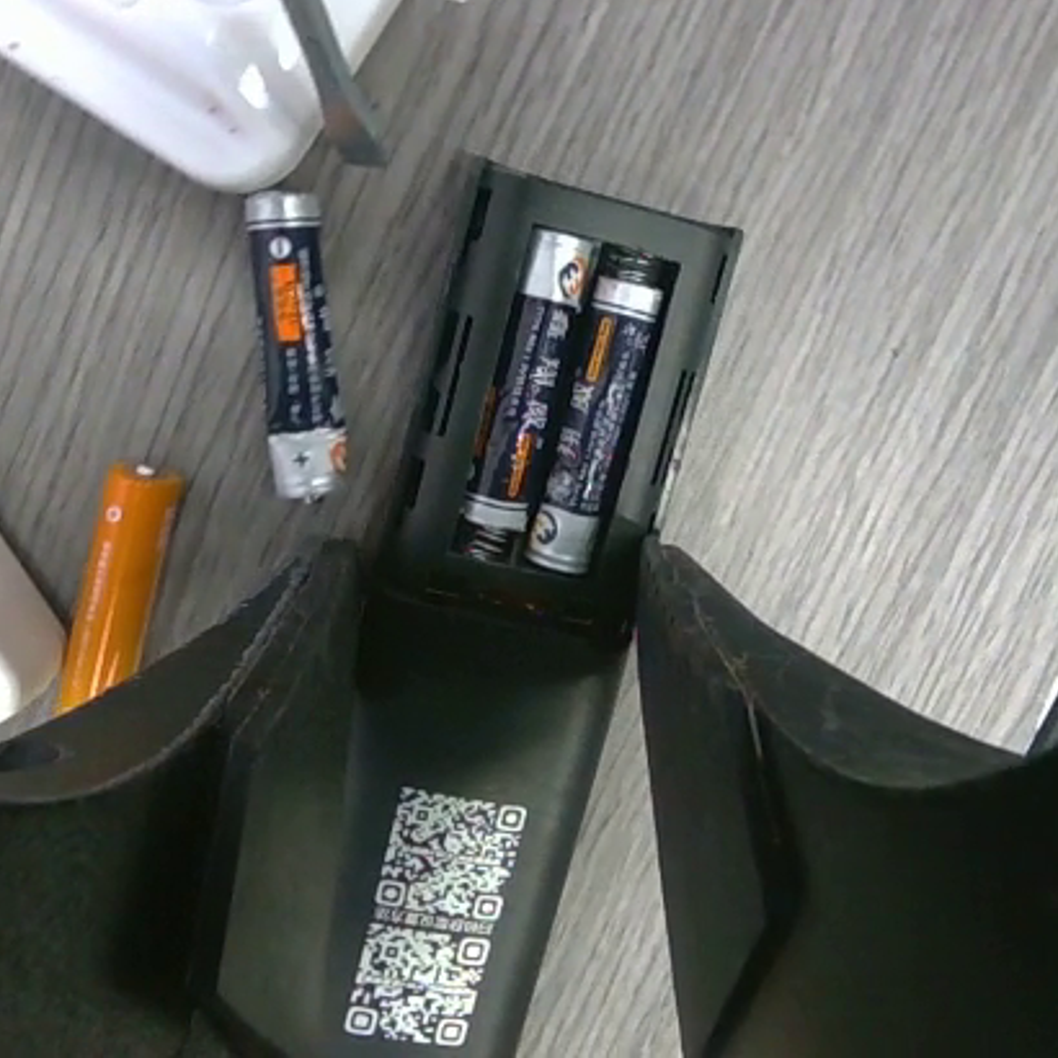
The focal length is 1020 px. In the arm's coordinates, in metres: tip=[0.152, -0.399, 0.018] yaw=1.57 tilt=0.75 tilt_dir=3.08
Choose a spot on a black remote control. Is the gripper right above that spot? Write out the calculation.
Black remote control: at (465, 852)
Where the gripper would land: (495, 568)
Error right in the picture ≈ -0.005 m
Error up in the picture ≈ -0.040 m
Picture right, in the arm's axes = (cos(yaw), sin(yaw)) = (cos(1.57), sin(1.57)) = (0.001, 1.000)
Picture up, in the arm's axes = (-sin(yaw), cos(yaw)) = (-1.000, 0.001)
Move = error right * picture right + error up * picture up = -0.005 * (0.001, 1.000) + (-0.040) * (-1.000, 0.001) = (0.040, -0.005) m
Goal = tip + move = (0.152, -0.399) + (0.040, -0.005) = (0.192, -0.404) m
Distance to move = sqrt(0.040^2 + (-0.005)^2) = 0.040 m
Lined up (within 0.02 m)? 0.040 >= 0.02, so no
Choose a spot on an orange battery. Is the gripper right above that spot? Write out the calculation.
Orange battery: at (117, 587)
Where the gripper would land: (495, 568)
Error right in the picture ≈ -0.054 m
Error up in the picture ≈ -0.001 m
Picture right, in the arm's axes = (cos(yaw), sin(yaw)) = (cos(1.57), sin(1.57)) = (0.001, 1.000)
Picture up, in the arm's axes = (-sin(yaw), cos(yaw)) = (-1.000, 0.001)
Move = error right * picture right + error up * picture up = -0.054 * (0.001, 1.000) + (-0.001) * (-1.000, 0.001) = (0.001, -0.054) m
Goal = tip + move = (0.152, -0.399) + (0.001, -0.054) = (0.153, -0.453) m
Distance to move = sqrt(0.001^2 + (-0.054)^2) = 0.054 m
Lined up (within 0.02 m)? 0.054 >= 0.02, so no
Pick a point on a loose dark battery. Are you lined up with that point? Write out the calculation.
Loose dark battery: at (290, 344)
Where the gripper would land: (495, 568)
Error right in the picture ≈ -0.028 m
Error up in the picture ≈ 0.033 m
Picture right, in the arm's axes = (cos(yaw), sin(yaw)) = (cos(1.57), sin(1.57)) = (0.001, 1.000)
Picture up, in the arm's axes = (-sin(yaw), cos(yaw)) = (-1.000, 0.001)
Move = error right * picture right + error up * picture up = -0.028 * (0.001, 1.000) + 0.033 * (-1.000, 0.001) = (-0.033, -0.028) m
Goal = tip + move = (0.152, -0.399) + (-0.033, -0.028) = (0.119, -0.427) m
Distance to move = sqrt((-0.033)^2 + (-0.028)^2) = 0.043 m
Lined up (within 0.02 m)? 0.043 >= 0.02, so no
